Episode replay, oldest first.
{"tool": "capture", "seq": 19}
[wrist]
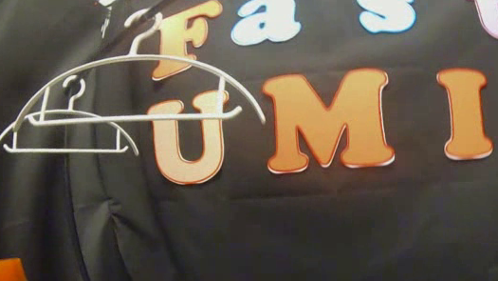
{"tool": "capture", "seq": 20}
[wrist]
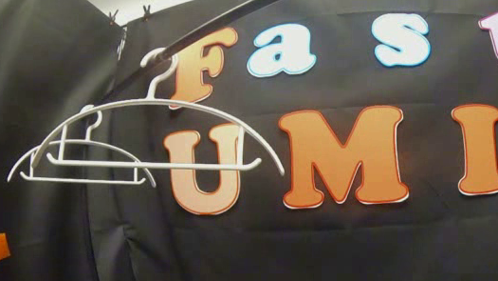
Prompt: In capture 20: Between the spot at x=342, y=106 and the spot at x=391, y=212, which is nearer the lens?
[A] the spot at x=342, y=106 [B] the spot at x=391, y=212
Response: B

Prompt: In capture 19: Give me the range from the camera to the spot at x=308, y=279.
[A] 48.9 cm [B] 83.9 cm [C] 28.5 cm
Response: B

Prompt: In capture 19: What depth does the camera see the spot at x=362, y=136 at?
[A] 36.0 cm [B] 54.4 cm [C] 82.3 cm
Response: C

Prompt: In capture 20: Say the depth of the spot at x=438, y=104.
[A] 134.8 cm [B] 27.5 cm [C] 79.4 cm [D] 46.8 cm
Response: C

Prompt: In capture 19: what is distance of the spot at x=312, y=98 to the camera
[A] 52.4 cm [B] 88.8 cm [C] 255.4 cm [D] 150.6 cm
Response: B

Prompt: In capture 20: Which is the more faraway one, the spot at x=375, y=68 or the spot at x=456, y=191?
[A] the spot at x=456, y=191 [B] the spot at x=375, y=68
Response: B

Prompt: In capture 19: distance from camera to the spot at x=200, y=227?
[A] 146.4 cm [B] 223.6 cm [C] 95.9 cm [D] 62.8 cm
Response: C

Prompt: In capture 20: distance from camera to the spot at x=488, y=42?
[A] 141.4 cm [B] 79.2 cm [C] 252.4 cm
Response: B

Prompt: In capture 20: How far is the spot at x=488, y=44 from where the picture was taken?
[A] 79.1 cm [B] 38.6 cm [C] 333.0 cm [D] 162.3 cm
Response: A

